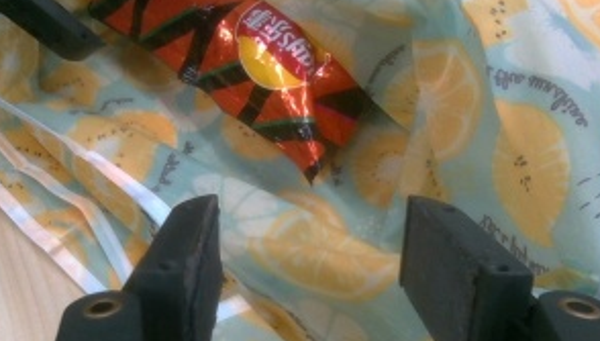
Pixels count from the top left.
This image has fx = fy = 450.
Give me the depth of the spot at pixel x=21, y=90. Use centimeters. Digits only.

24.0

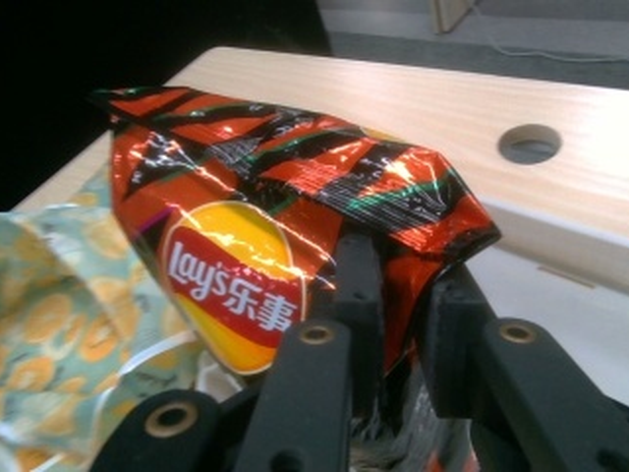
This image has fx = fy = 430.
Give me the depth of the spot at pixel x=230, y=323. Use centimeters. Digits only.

12.5

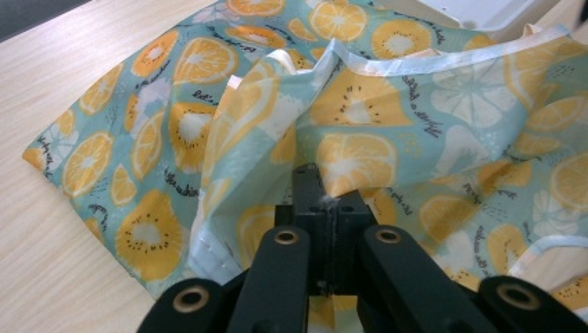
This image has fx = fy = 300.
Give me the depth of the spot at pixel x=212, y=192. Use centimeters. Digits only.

11.1

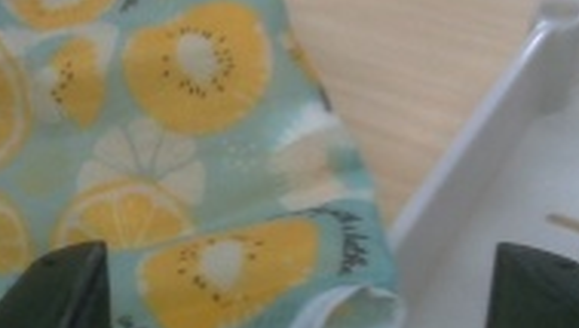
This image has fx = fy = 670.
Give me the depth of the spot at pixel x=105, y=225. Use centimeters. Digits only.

19.7

